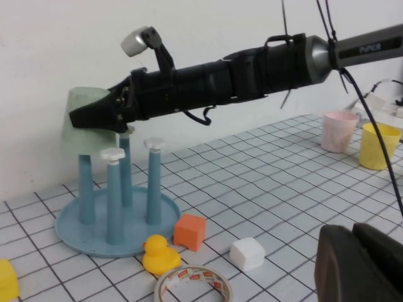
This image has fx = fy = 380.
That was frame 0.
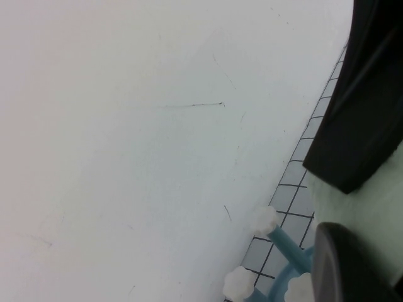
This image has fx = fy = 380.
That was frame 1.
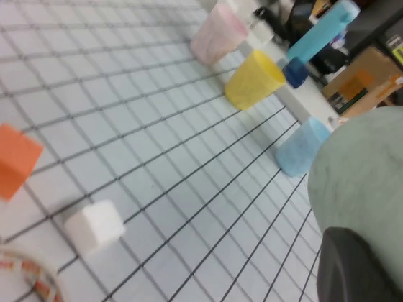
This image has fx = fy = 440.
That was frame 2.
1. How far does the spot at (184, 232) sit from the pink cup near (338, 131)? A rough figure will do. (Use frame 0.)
0.57 m
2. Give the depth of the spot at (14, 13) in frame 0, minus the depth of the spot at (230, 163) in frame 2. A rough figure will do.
-0.12 m
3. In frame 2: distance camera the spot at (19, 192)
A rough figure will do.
0.37 m
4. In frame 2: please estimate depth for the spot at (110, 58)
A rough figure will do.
0.64 m
